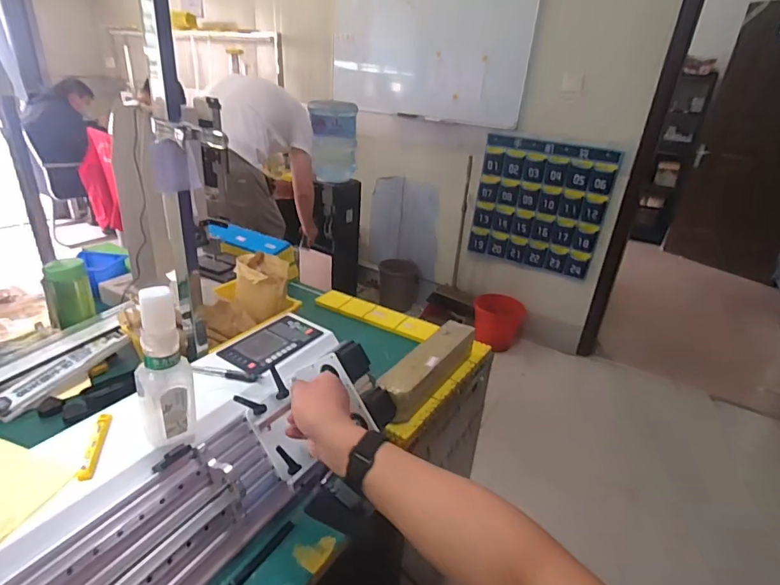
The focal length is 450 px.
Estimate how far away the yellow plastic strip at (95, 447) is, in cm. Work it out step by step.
Opposite edges: (108, 414), (82, 481)
Physical size ≈ 9.1 cm
Size in pixels = √((108 − 82)² + (481 − 414)²) = 72 px
Distance from the camera = focal length × physical size ÷ size in pixels = 450 × 9.1 ÷ 72 = 56.9 cm
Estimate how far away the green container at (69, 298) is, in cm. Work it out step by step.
Opposite edges: (56, 259), (72, 326)
Physical size ≈ 14.6 cm
Size in pixels = √((72 − 56)² + (326 − 259)²) = 69 px
Distance from the camera = focal length × physical size ÷ size in pixels = 450 × 14.6 ÷ 69 = 95.2 cm
